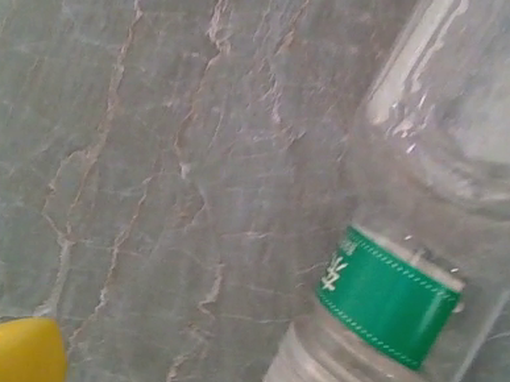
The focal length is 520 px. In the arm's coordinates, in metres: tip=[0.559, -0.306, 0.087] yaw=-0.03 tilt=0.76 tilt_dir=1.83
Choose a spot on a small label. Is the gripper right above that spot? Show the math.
Small label: at (389, 302)
Spot straight below the gripper: (339, 322)
Offset right in the picture ≈ 0.011 m
Offset up in the picture ≈ 0.004 m
Picture right, in the arm's axes = (cos(yaw), sin(yaw)) = (cos(-0.03), sin(-0.03)) = (1.000, -0.030)
Picture up, in the arm's axes = (-sin(yaw), cos(yaw)) = (0.030, 1.000)
Move = offset right * picture right + offset up * picture up = 0.011 * (1.000, -0.030) + 0.004 * (0.030, 1.000) = (0.011, 0.004) m
Goal = tip + move = (0.559, -0.306) + (0.011, 0.004) = (0.570, -0.302) m
Length of the move = sqrt(0.011^2 + 0.004^2) = 0.012 m
Lined up (within 0.02 m)? 0.012 < 0.02, so yes
